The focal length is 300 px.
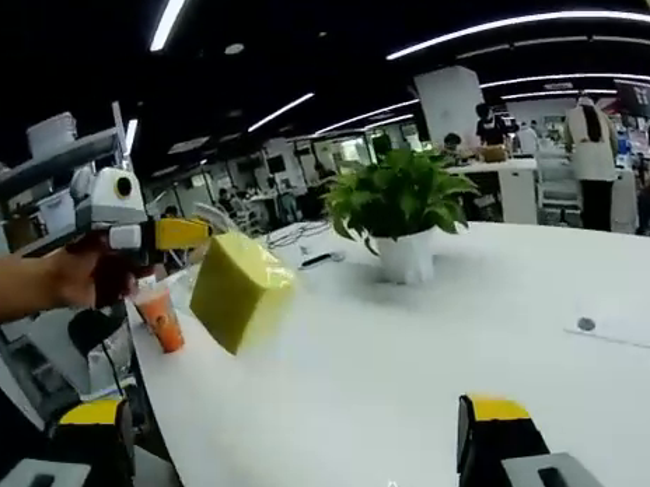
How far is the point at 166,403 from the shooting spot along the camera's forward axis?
0.44 meters

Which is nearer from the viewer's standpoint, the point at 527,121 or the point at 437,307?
the point at 437,307

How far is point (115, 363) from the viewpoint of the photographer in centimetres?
84.1

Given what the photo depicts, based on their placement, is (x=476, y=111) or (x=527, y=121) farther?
(x=527, y=121)

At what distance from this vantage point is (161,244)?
0.23 meters

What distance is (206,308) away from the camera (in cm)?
23.3

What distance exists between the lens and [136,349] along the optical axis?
2.247ft

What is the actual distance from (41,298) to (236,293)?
254 mm

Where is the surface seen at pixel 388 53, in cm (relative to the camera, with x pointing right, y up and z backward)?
(103.6, 291.2, -377.1)

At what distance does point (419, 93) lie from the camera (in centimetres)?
518.5

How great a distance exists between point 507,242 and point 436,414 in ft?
2.21

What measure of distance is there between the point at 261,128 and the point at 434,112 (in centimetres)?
360.6

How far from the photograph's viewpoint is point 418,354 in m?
0.45

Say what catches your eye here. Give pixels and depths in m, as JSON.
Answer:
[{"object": "white table", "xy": [434, 375], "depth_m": 0.392}, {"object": "yellow square-edged silicone block", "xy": [241, 293], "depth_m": 0.209}]

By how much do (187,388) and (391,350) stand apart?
1.308 ft

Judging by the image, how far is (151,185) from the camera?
17.651 feet

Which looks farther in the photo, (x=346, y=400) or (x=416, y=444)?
(x=346, y=400)

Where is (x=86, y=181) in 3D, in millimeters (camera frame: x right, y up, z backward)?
(-254, 76, -238)
